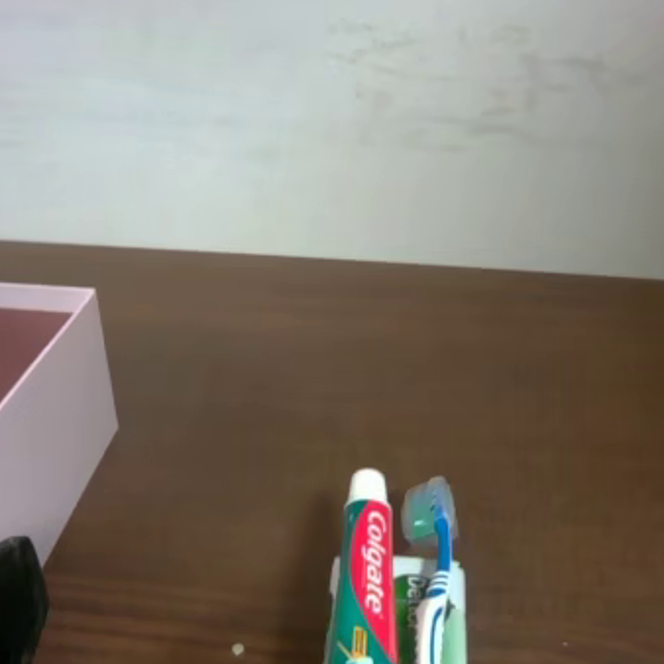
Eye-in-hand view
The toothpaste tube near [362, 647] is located 6 in from the end effector's fingertips.
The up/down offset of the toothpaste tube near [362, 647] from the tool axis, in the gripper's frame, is 5 in down.
